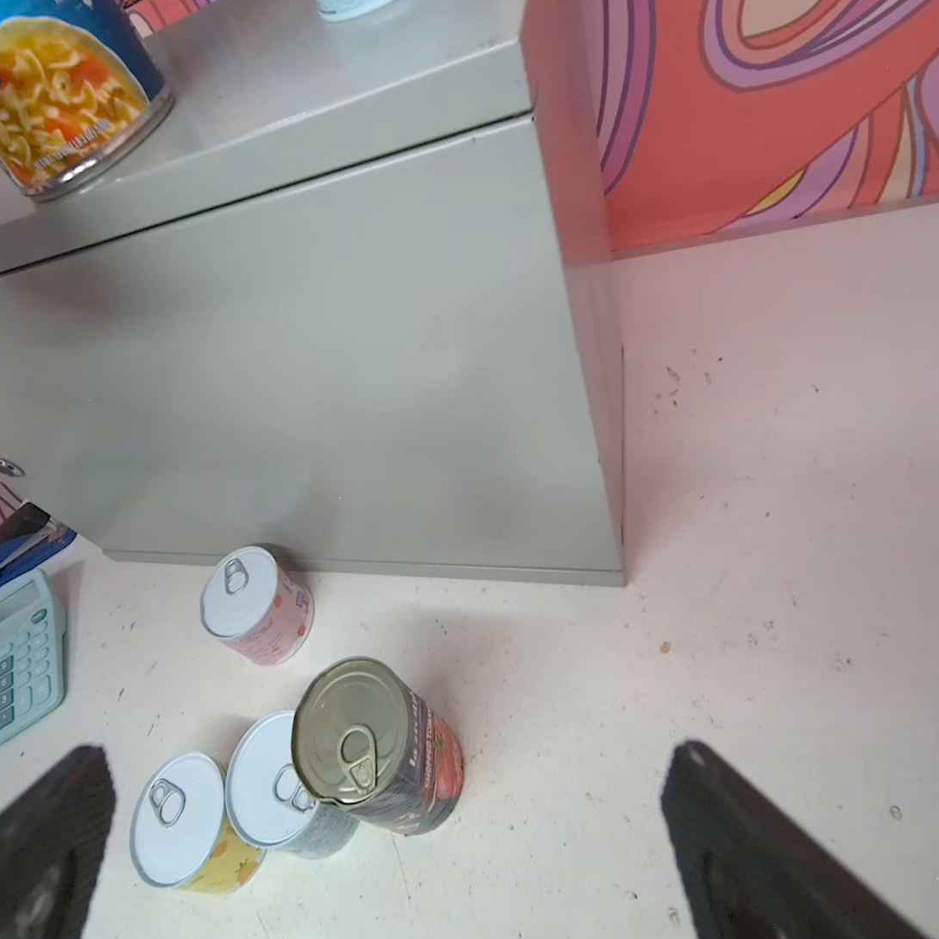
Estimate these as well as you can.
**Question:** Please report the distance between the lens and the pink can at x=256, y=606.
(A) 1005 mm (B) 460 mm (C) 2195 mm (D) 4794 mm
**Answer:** (B) 460 mm

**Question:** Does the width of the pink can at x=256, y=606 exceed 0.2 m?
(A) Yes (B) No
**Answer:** (B) No

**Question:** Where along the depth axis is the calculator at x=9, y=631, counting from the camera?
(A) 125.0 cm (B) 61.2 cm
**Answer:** (B) 61.2 cm

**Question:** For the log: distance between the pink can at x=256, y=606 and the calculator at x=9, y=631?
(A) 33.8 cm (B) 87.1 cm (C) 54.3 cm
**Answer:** (A) 33.8 cm

